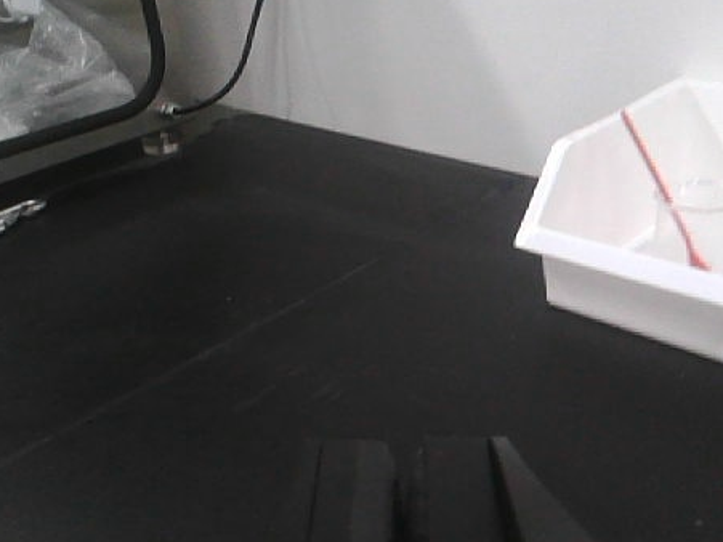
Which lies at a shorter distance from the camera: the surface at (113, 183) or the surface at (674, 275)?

surface at (674, 275)

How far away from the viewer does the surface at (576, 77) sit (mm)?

733

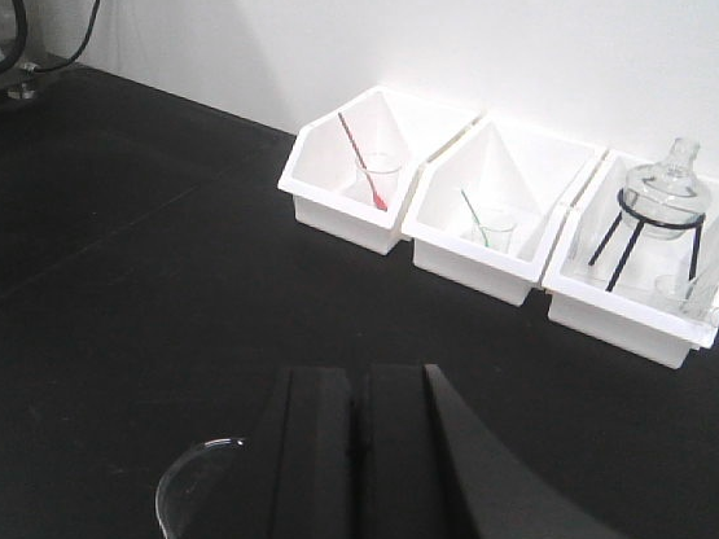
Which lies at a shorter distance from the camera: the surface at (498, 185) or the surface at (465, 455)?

surface at (465, 455)

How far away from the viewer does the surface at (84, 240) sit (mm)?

737

